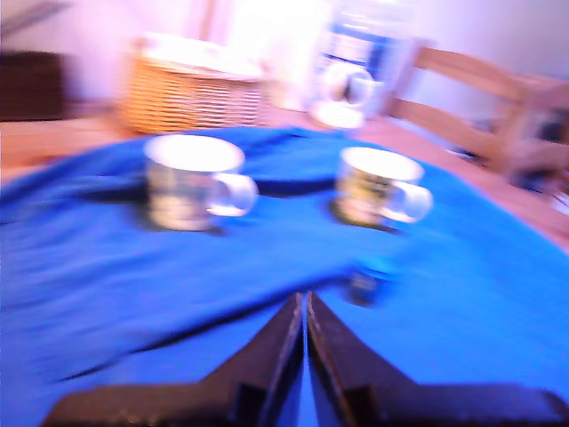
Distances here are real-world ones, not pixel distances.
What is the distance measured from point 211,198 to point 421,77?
84.6 centimetres

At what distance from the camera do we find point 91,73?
68.9 cm

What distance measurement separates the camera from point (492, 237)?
52.2 cm

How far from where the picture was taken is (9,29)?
601 mm

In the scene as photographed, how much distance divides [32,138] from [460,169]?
0.693 metres

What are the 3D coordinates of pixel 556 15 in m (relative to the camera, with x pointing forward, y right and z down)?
(1.084, 0.730, -0.547)

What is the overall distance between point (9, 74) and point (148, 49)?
198 millimetres

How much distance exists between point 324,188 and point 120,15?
44.9 centimetres

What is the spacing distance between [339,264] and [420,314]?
0.093 metres

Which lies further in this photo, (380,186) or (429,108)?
(429,108)

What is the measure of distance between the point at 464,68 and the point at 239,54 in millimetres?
575

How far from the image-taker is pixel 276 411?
0.075 meters

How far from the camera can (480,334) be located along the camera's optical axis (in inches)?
15.35

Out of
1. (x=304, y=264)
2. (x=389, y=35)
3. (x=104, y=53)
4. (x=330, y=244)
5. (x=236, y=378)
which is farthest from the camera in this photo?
(x=389, y=35)

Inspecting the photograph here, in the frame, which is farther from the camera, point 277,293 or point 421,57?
point 421,57

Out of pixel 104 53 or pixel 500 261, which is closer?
pixel 500 261

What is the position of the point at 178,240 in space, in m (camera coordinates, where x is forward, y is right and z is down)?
(0.417, -0.113, 0.025)

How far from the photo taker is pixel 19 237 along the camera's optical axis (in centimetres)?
37.4

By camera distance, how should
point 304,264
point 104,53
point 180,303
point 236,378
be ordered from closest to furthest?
point 236,378, point 180,303, point 304,264, point 104,53

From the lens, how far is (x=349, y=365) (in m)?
0.082

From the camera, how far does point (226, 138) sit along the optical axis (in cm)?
57.9

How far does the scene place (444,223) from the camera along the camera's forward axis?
0.550 metres

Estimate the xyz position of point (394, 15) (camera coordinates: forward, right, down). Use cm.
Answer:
(80.1, 21.3, -40.0)
